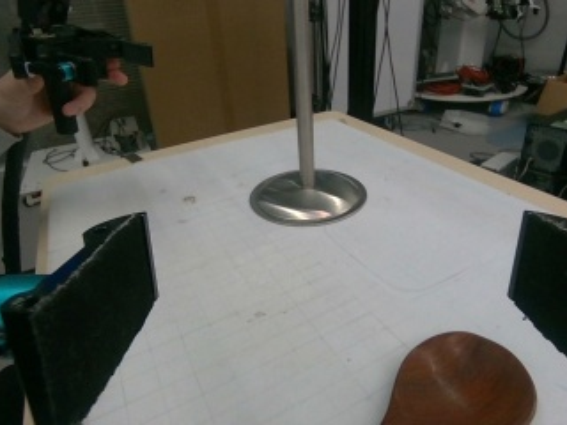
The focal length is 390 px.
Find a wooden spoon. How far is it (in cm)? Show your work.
Position in the image: (463, 383)
Opposite edges: (397, 378), (530, 378)
Span in pixels = 530 - 397 = 133 px
Physical span ≈ 8.1 cm
Depth = focal length * physical span / span in pixels = 390 * 8.1 / 133 = 23.8 cm
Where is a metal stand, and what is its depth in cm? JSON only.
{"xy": [310, 197], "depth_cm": 47.7}
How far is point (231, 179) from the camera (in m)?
0.55
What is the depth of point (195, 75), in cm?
186.7
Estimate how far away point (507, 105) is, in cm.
276.0
